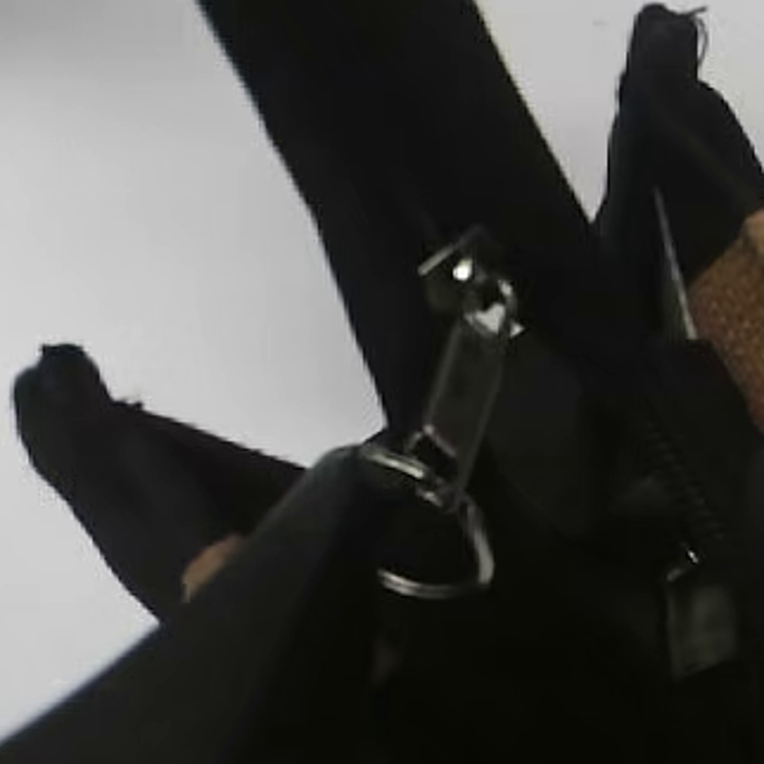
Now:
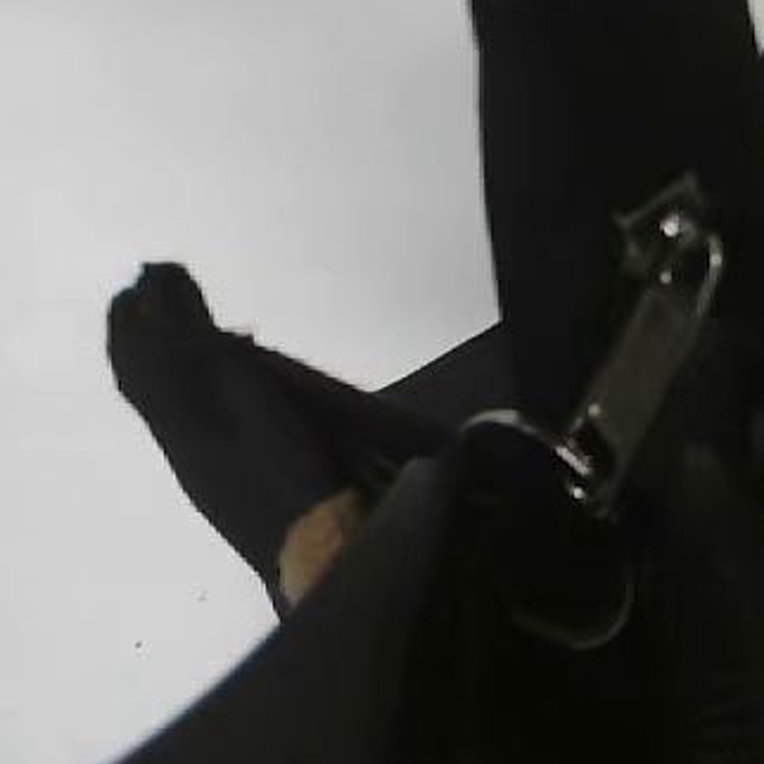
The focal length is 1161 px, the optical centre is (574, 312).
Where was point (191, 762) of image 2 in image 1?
on the gripper
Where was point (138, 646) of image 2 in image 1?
hidden
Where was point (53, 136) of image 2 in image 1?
out of view
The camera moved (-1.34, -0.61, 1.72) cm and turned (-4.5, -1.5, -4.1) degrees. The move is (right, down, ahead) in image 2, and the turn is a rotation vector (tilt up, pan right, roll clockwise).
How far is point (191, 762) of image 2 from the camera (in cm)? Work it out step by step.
Match in image 1: it moves with the camera, so can't triangulate
Depth by eye ~ 6.9 cm
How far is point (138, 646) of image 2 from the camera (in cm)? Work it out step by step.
Match in image 1: hidden, so can't triangulate
Depth by eye ~ 28.9 cm
